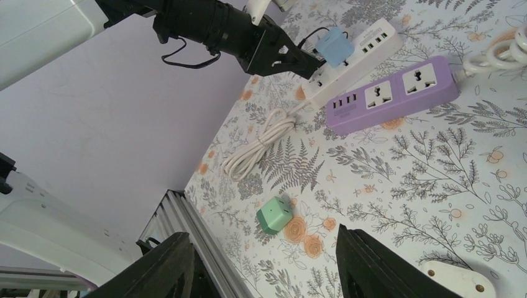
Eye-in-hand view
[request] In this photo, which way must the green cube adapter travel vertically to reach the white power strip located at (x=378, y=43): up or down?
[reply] Up
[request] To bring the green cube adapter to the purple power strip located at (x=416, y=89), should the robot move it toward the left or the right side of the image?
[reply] Right
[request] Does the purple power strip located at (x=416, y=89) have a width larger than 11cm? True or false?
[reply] False
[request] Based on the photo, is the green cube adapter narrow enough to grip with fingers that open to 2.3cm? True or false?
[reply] False
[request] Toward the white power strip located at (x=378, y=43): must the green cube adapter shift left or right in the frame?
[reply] Right
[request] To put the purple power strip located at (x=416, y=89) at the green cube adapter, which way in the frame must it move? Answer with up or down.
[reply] Down
